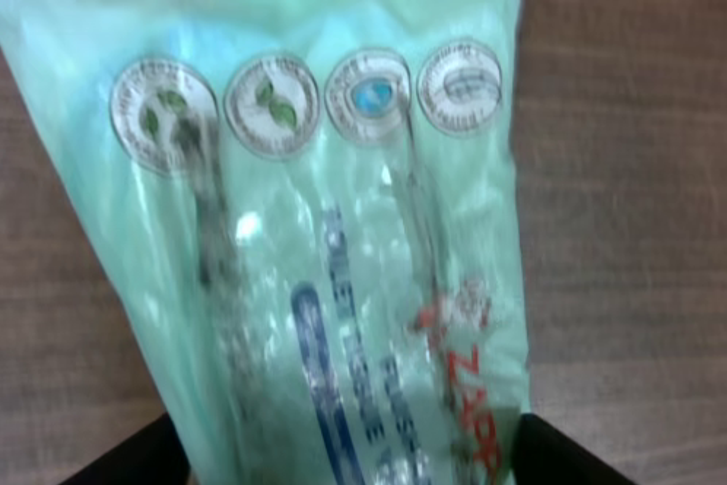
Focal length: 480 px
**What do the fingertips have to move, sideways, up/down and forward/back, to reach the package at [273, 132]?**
left 0 inches, up 2 inches, forward 0 inches

